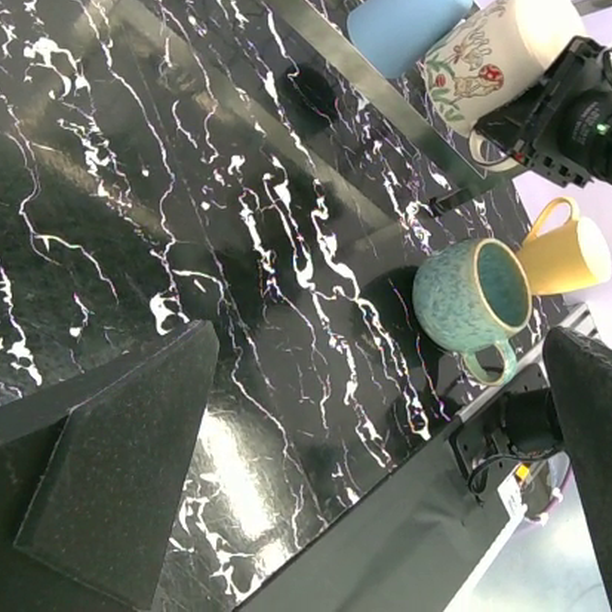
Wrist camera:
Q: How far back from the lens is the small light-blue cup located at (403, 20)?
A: The small light-blue cup located at (403, 20) sits about 51.8 cm away.
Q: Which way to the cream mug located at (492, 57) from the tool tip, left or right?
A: Right, as far as I can tell.
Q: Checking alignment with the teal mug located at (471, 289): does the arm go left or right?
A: I'm going with right.
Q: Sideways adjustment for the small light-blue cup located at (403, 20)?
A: Around 1.4 cm right.
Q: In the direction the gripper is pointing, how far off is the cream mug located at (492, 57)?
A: Roughly 34.8 cm.
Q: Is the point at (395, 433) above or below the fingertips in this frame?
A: The point at (395, 433) appears below the fingertips in the frame.
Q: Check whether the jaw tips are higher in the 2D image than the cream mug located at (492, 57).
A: No.
